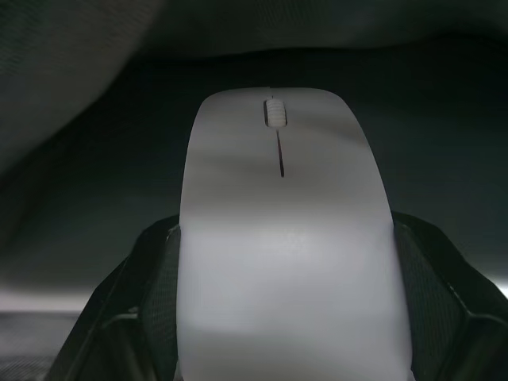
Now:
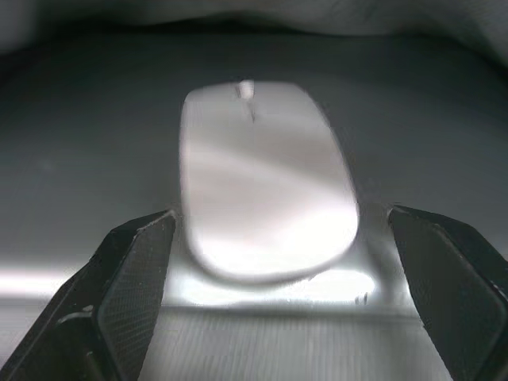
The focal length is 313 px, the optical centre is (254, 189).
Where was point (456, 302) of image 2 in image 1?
on the gripper
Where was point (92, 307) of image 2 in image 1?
on the gripper
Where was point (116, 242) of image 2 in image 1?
on the gripper
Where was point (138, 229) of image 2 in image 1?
on the gripper
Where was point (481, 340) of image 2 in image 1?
on the gripper
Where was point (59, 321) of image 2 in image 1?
on the gripper
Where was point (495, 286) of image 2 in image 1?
on the gripper
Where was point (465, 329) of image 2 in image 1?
on the gripper
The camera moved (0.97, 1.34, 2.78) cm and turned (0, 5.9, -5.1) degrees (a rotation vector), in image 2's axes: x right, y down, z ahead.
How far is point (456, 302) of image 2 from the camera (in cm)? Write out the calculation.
Same point in image 1: it moves with the camera, so can't triangulate
Estimated depth ≈ 6.8 cm
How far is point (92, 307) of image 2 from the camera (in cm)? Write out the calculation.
Same point in image 1: it moves with the camera, so can't triangulate
Estimated depth ≈ 5.7 cm
